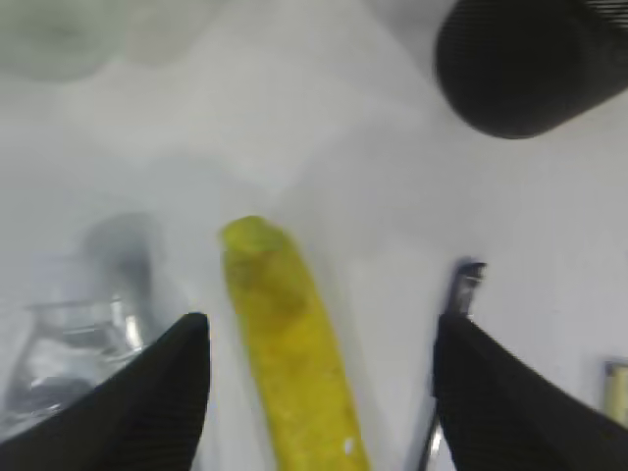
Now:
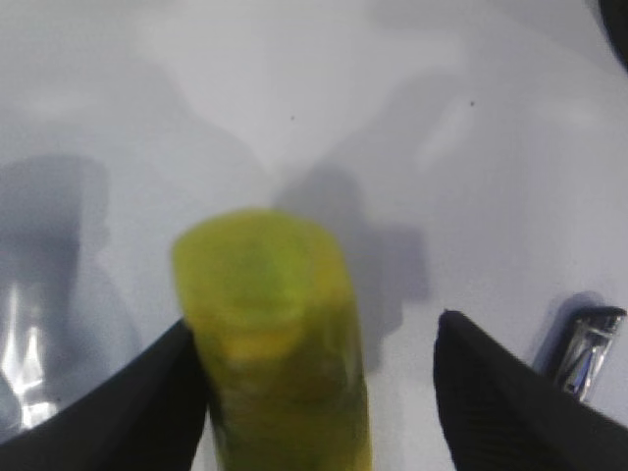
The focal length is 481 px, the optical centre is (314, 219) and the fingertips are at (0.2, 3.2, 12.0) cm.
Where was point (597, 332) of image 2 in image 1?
[472, 278]
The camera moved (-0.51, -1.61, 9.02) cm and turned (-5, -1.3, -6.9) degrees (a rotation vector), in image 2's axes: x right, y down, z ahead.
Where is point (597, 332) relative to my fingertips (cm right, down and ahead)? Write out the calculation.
Same point in image 1: (472, 278)
Lens distortion: small
With the camera's turn undone = (472, 278) rotated by (5, 1.3, 6.9) degrees = (477, 255)
Parallax in x = 477 - 597 = -120 px
Pixels from centre = 477 - 314 = 163 px
Depth = (focal length * move right - pixels from centre * move ahead) / parallax = (481 * (-0.51) - 163 * 9.02) / (-120) = (-245.31 - 1470.26) / (-120) = -1715.57 / (-120) = 14.3 cm
Right of the camera = (x - centre x) * depth / focal length = (597 - 314) * 14.3 / 481 = 8.4 cm
Down from the camera = (y - centre y) * depth / focal length = (332 - 219) * 14.3 / 481 = 3.4 cm
Offset = (right, down, depth) - fingertips = (8.4, 3.4, 14.3) - (0.2, 3.2, 12.0) = (8.2, 0.2, 2.3) cm
Is that point where the fingertips would close? no
